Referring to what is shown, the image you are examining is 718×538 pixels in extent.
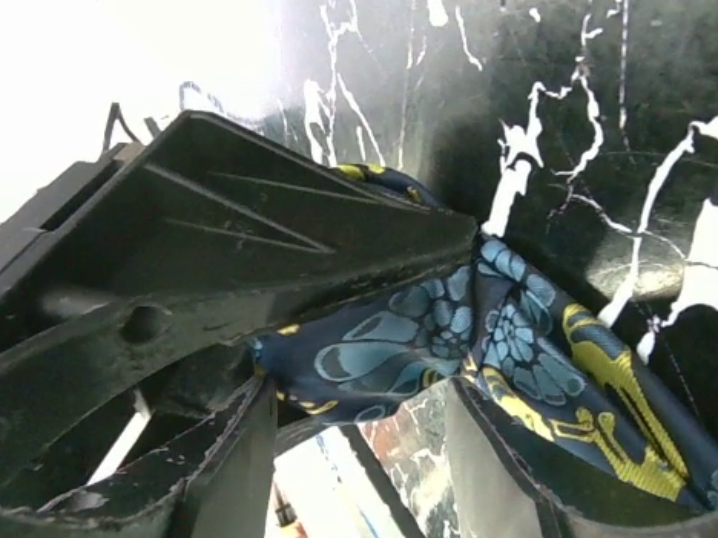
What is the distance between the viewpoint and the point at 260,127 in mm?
294

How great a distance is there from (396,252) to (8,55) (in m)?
0.750

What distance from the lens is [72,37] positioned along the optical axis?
0.734m

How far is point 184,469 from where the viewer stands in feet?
0.281

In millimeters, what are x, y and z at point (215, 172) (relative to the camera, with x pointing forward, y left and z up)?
(158, 37, 25)

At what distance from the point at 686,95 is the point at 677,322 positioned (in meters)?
0.039

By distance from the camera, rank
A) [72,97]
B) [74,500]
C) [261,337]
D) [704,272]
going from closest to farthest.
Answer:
[74,500], [704,272], [261,337], [72,97]

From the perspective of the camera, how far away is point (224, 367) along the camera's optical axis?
14.7 cm

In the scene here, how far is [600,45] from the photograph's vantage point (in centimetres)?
9.9

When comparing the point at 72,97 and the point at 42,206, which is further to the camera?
the point at 72,97

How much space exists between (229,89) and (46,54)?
0.541 m

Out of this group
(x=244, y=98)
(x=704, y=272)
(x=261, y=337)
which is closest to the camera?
(x=704, y=272)

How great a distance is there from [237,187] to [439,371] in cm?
7.2

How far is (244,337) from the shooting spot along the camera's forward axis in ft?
0.427

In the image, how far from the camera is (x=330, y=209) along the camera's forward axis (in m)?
0.147

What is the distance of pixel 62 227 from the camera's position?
127 mm

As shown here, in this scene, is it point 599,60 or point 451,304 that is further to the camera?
point 451,304

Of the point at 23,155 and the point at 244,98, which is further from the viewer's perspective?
the point at 23,155

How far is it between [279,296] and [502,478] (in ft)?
0.208

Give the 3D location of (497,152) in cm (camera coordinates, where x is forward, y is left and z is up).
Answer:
(13.3, -3.0, 2.5)

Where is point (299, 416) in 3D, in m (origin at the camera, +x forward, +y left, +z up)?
(0.159, 0.016, -0.039)

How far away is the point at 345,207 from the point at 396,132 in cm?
3.7

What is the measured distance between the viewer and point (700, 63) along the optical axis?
0.084 m
